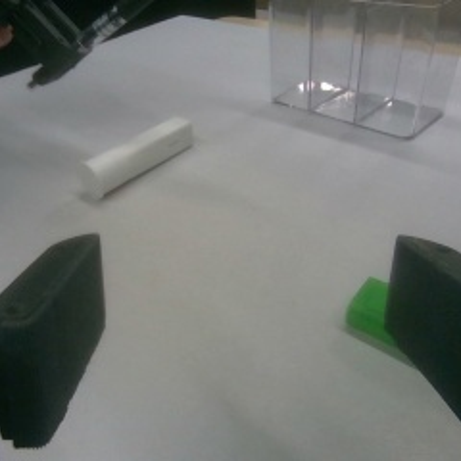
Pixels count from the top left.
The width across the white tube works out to 22 mm.
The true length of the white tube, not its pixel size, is 89 mm.
